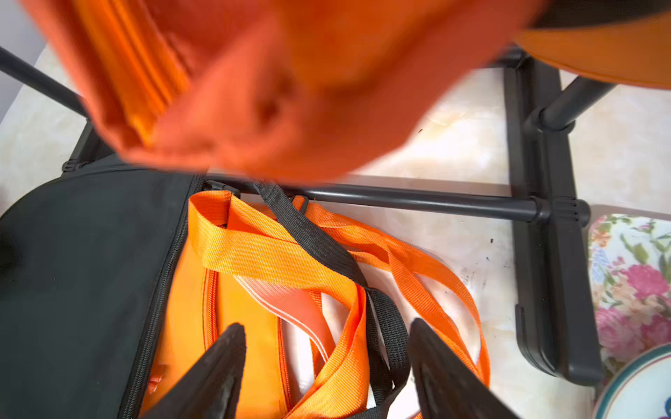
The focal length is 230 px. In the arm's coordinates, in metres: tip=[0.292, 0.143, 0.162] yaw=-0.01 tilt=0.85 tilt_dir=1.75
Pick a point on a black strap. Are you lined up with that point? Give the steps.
Black strap: pixel (318, 243)
Spot straight below the gripper: (360, 317)
Offset right in the image ~ -0.037 m
Offset up in the image ~ 0.058 m
Image right, in the arm's axes = (cos(yaw), sin(yaw)) = (cos(-0.01), sin(-0.01)) = (1.000, -0.010)
Image up, in the arm's axes = (-sin(yaw), cos(yaw)) = (0.010, 1.000)
Move = offset right * image right + offset up * image up = -0.037 * (1.000, -0.010) + 0.058 * (0.010, 1.000) = (-0.036, 0.058) m
New position = tip + move = (0.292, 0.143) + (-0.036, 0.058) = (0.256, 0.201) m
Length of the move = sqrt((-0.036)**2 + 0.058**2) = 0.068 m
Lined up (within 0.02 m)? 0.068 >= 0.02, so no
